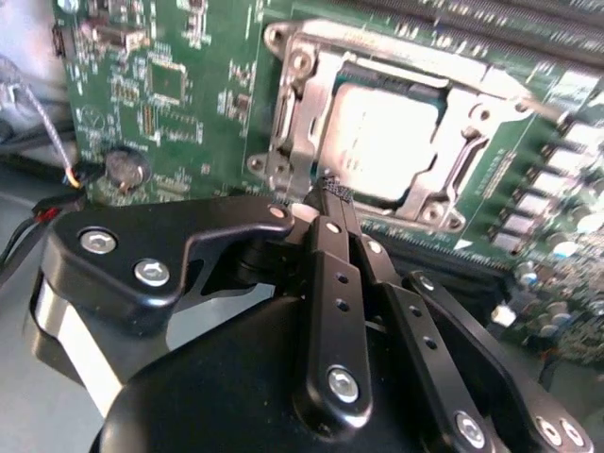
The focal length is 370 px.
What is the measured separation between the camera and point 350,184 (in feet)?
0.523

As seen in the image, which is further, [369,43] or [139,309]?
[369,43]

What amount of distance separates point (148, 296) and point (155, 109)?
12.8cm

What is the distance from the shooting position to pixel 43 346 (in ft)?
0.262

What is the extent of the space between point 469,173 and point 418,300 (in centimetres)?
7.2

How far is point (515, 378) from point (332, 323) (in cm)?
5.2

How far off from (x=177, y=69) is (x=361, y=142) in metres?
0.083

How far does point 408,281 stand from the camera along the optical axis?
11.8 centimetres

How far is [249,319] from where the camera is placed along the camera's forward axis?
7.7 centimetres

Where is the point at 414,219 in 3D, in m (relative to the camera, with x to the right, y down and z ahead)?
(0.050, -0.002, 0.165)

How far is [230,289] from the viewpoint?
108 millimetres

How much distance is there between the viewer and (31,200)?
21.7 centimetres

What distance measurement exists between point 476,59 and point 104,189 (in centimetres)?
19.0

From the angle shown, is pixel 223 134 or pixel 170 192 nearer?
pixel 223 134

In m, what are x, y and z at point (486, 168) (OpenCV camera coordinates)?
(0.075, -0.023, 0.151)

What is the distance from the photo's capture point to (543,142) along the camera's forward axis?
5.53 inches

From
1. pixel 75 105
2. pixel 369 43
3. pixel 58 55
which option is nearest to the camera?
pixel 369 43

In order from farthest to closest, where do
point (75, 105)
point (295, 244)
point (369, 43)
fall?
point (75, 105), point (369, 43), point (295, 244)

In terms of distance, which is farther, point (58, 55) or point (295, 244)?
point (58, 55)

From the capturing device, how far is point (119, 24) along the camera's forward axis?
144 millimetres

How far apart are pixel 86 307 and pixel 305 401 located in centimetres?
4.4

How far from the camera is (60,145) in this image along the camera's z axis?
169mm

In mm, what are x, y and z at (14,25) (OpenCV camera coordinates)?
(-136, -95, 176)
